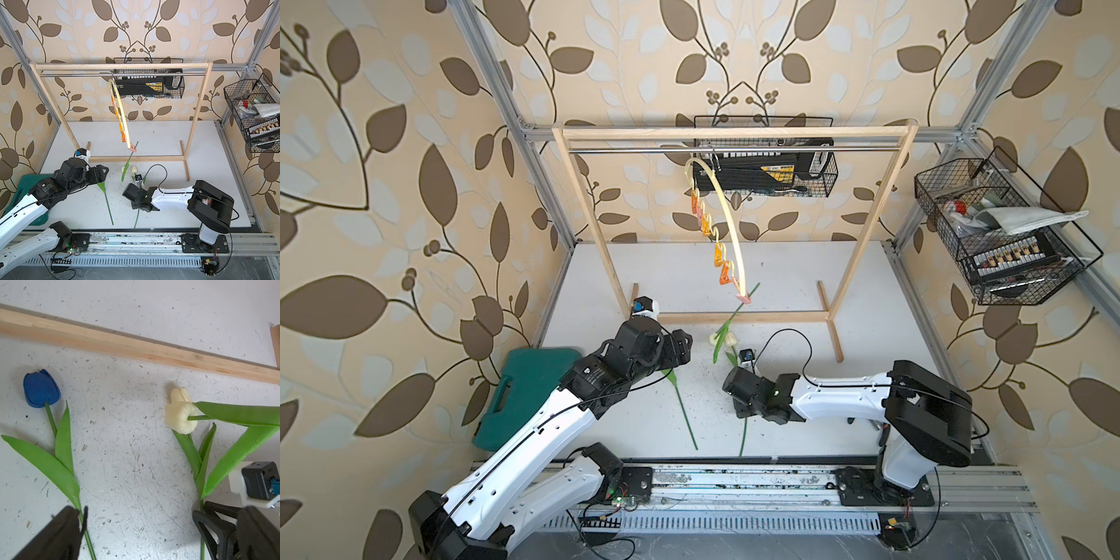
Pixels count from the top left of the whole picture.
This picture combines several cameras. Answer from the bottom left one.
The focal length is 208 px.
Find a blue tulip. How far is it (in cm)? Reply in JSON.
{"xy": [42, 388], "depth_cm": 24.2}
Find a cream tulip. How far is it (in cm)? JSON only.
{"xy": [189, 451], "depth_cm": 33.2}
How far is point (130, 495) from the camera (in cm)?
28.4
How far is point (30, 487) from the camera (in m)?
0.24
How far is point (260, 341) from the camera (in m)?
0.50
